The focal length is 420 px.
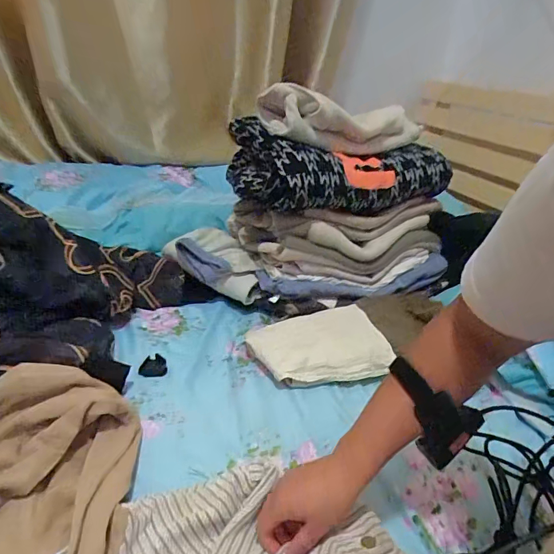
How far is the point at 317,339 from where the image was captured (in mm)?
669

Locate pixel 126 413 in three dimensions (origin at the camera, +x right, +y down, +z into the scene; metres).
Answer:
(-0.186, 0.169, 0.520)

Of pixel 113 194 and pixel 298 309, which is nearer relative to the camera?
pixel 298 309

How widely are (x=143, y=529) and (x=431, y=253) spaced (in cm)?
69.3

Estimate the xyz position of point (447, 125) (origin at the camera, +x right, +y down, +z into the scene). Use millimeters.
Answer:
(485, -430, 1195)

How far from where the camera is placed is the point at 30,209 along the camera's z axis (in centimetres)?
65.3

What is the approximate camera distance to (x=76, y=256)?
0.66 metres

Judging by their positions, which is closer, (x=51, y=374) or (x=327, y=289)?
(x=51, y=374)

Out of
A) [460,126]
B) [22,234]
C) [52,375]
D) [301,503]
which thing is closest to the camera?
[301,503]

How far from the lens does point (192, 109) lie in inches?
47.73

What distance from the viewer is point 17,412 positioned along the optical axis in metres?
0.48

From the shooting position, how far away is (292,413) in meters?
0.59

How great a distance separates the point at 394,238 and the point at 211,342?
1.342ft

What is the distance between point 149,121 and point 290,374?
835mm

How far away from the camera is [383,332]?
694mm

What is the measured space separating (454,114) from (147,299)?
0.96 meters

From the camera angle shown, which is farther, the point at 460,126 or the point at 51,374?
the point at 460,126

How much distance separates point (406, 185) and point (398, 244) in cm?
11.4

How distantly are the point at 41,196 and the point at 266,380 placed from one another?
0.56m

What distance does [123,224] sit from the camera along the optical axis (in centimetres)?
83.2

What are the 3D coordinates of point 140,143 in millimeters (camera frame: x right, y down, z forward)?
(-394, -384, 1215)

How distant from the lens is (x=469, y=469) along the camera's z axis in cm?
51.6

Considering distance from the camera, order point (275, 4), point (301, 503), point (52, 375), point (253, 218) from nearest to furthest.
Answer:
point (301, 503) < point (52, 375) < point (253, 218) < point (275, 4)
